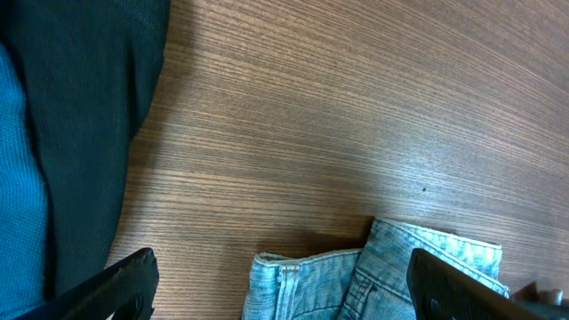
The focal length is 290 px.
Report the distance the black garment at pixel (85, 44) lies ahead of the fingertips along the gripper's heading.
Looks like 2.1 inches.

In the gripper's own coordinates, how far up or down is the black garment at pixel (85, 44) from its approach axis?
Move the gripper 2.5 inches up.

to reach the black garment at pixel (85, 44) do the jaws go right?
no

